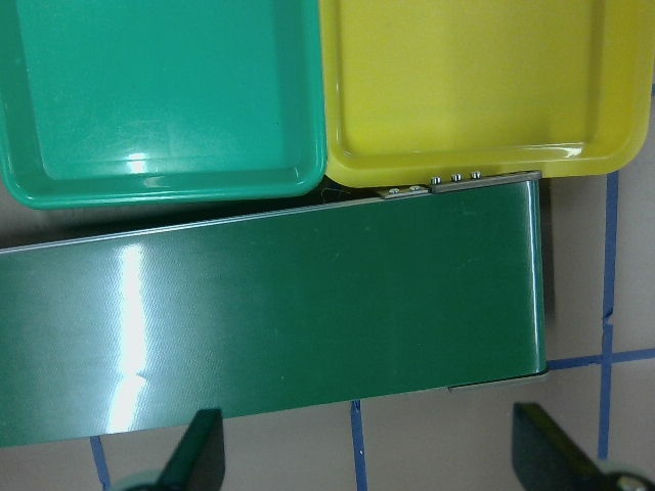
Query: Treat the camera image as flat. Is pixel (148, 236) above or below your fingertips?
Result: above
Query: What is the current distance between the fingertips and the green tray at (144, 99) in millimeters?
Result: 319 mm
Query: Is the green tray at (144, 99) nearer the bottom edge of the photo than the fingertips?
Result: no
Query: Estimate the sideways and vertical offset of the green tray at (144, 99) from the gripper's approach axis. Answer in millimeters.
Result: 159 mm to the left; 148 mm up
